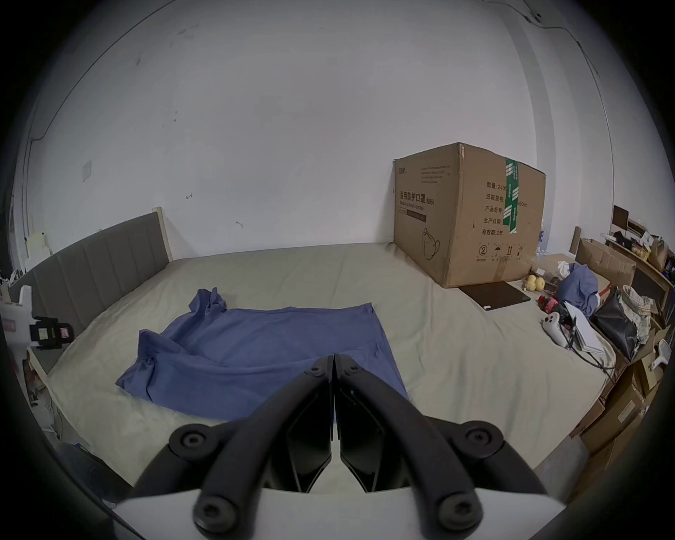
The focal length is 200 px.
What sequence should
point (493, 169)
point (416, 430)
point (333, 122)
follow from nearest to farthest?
point (416, 430) < point (493, 169) < point (333, 122)

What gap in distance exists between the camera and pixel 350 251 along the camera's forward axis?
3.415ft

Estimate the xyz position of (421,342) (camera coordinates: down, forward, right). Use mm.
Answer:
(170, 429, 197)

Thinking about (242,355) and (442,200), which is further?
(442,200)

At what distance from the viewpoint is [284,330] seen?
482mm

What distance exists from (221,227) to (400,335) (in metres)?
1.154

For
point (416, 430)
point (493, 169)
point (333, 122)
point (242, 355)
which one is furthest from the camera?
point (333, 122)

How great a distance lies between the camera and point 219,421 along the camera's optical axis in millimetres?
241

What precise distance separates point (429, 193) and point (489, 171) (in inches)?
10.15

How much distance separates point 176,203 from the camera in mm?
986

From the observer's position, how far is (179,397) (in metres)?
0.266

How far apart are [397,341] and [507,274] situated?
645mm

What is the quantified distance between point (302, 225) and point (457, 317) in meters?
0.930

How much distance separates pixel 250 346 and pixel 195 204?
42.17 inches

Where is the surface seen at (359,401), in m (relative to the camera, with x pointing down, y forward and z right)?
(0.053, 0.071, 0.009)

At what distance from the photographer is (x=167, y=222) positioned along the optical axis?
1.020 meters

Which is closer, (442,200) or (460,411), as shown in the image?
(460,411)

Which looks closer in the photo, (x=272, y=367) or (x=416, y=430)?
(x=416, y=430)

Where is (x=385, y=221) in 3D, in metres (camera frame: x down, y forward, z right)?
(-0.295, 1.171, 0.289)

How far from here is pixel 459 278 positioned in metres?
0.651

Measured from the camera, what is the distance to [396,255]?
965 mm

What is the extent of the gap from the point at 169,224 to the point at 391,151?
1.487 meters

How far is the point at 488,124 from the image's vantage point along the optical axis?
2.941 feet
